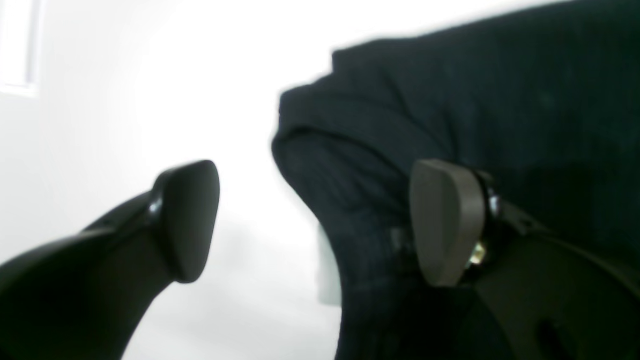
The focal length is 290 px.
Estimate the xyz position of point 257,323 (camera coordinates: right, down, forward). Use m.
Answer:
(-0.047, 0.108, 0.217)

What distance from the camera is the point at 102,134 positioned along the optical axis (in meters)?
0.253

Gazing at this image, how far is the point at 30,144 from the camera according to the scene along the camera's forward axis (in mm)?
293

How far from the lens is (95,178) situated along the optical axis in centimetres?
26.3

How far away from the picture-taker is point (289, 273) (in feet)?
0.666

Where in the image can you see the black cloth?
(480, 109)

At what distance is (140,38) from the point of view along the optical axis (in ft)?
0.755

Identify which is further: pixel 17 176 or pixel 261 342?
pixel 17 176

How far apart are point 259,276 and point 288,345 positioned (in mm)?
54

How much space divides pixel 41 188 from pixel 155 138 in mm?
172

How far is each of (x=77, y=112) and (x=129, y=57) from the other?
81 mm

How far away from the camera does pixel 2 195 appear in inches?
12.81

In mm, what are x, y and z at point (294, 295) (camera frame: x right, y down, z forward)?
(-18, 81, 203)

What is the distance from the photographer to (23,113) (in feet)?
0.957

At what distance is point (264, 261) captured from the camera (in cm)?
20.9

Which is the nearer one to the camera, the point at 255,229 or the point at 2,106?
the point at 255,229

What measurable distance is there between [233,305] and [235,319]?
0.011m
